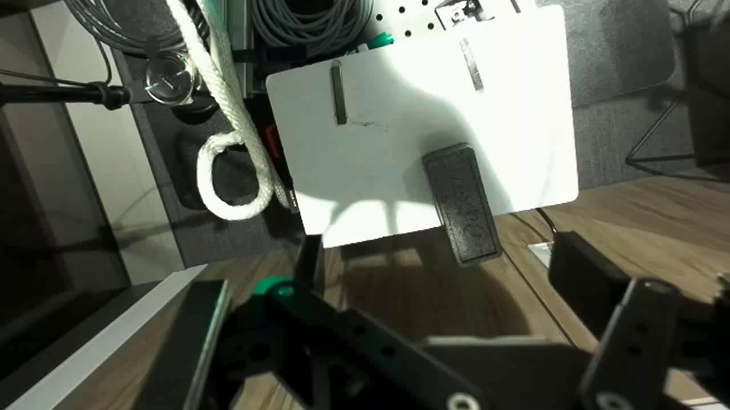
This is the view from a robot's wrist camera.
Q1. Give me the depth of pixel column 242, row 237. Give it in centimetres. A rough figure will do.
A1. 145 centimetres

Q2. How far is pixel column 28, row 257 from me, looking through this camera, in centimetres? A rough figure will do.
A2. 129 centimetres

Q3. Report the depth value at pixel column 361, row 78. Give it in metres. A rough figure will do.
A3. 0.43 metres

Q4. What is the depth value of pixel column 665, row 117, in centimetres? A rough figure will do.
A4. 123 centimetres

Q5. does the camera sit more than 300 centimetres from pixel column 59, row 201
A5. No

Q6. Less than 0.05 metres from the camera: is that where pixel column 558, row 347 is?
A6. No

